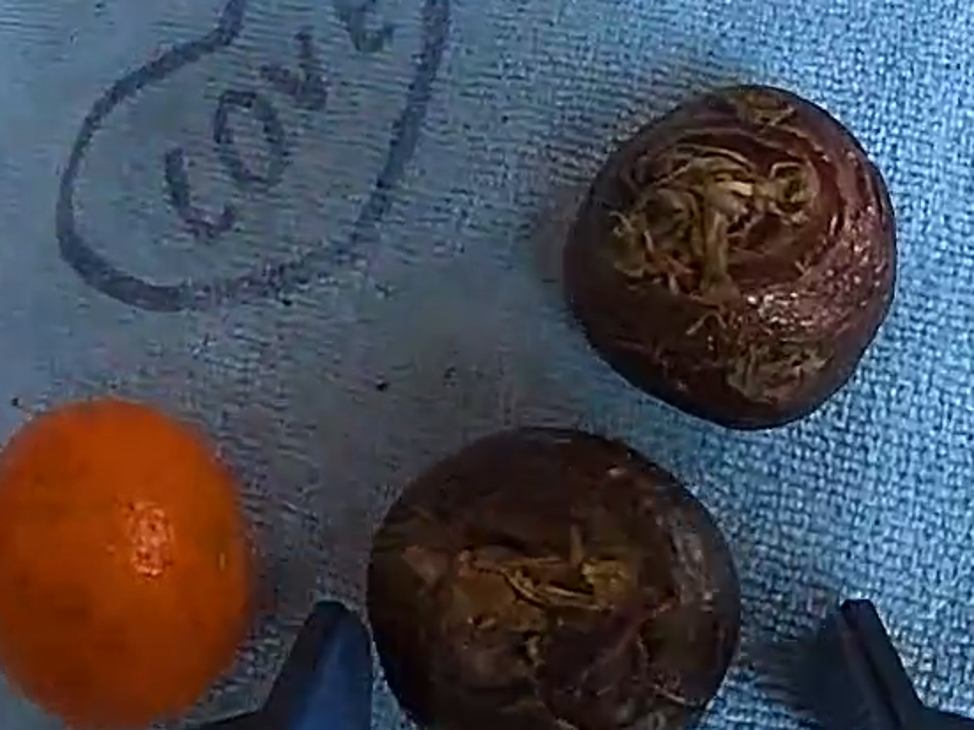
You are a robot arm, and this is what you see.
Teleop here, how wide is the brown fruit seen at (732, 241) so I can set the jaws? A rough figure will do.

roughly 4 centimeters

